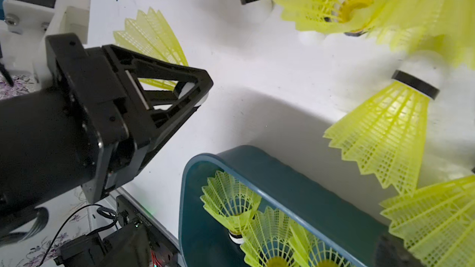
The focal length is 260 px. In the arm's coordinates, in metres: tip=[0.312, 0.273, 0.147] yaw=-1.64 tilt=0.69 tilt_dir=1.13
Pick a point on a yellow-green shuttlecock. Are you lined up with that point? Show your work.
Yellow-green shuttlecock: at (230, 201)
Going straight down, the gripper lands at: (360, 138)
Offset right in the image ≈ -0.125 m
Offset up in the image ≈ -0.092 m
Image right, in the arm's axes = (cos(yaw), sin(yaw)) = (cos(-1.64), sin(-1.64)) = (-0.069, -0.998)
Image up, in the arm's axes = (-sin(yaw), cos(yaw)) = (0.998, -0.069)
Move = offset right * image right + offset up * image up = -0.125 * (-0.069, -0.998) + (-0.092) * (0.998, -0.069) = (-0.083, 0.131) m
New position = tip + move = (0.312, 0.273) + (-0.083, 0.131) = (0.229, 0.404) m
Length of the move = sqrt((-0.083)^2 + 0.131^2) = 0.155 m
Lined up (within 0.02 m)? 0.155 >= 0.02, so no
